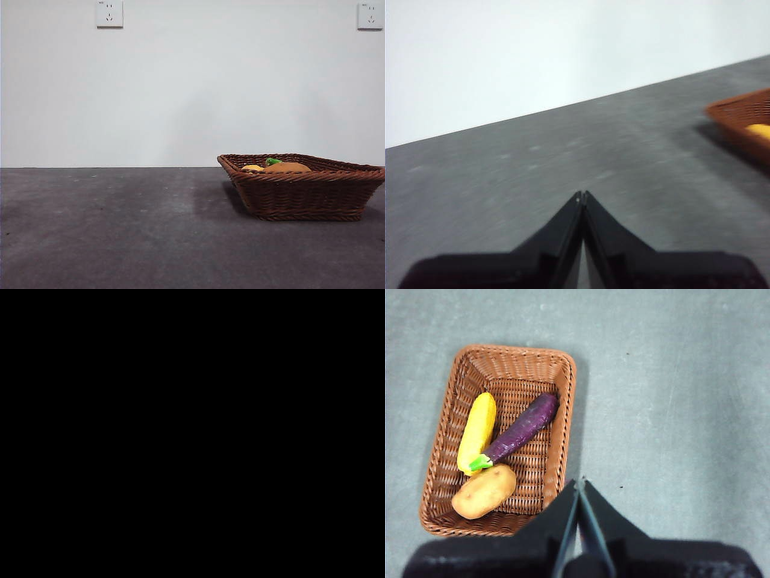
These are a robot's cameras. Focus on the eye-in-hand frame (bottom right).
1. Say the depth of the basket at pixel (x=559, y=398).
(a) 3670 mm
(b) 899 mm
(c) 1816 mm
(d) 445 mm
(d)
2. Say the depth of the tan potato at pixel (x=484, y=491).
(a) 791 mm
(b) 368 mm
(b)
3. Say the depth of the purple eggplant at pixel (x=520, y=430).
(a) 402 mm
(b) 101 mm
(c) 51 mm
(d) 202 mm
(a)
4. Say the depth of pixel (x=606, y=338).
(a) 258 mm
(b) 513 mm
(b)
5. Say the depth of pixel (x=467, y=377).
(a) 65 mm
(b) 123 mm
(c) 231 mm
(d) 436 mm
(d)
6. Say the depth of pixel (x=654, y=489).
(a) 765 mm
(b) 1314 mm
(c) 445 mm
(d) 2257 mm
(c)
